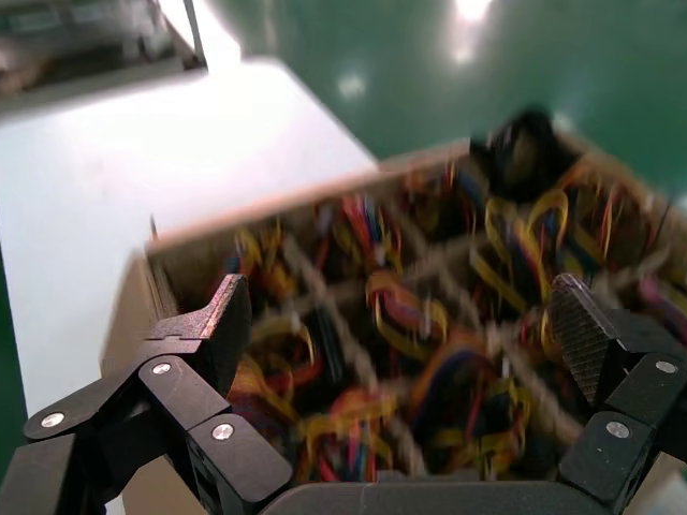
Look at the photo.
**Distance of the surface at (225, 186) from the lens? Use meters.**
0.732

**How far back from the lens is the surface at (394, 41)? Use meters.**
2.420

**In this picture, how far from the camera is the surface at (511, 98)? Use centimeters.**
208.9

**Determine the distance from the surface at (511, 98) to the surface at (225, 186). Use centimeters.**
176.3

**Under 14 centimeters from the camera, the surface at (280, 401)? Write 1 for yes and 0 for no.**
0

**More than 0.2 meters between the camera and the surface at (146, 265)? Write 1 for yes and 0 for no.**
1

